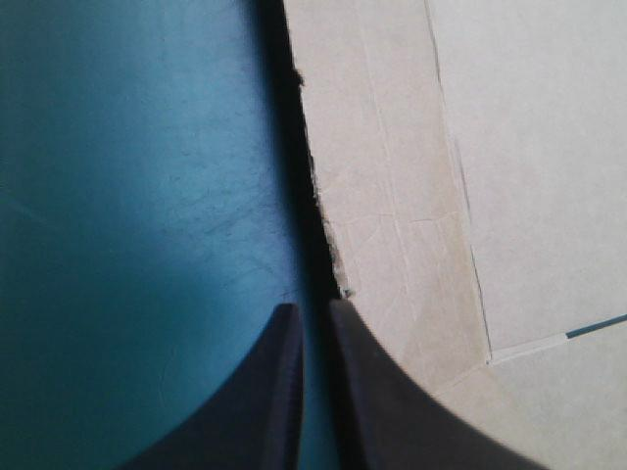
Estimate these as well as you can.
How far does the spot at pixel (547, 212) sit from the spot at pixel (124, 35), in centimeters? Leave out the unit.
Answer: 24.9
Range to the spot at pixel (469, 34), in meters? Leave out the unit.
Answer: 0.282
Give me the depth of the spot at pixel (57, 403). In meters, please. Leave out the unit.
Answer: 0.202
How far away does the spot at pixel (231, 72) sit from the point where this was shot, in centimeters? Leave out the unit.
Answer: 23.3
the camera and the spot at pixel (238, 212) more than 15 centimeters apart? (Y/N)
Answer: Y.
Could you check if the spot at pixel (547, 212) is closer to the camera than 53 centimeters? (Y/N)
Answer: Y.
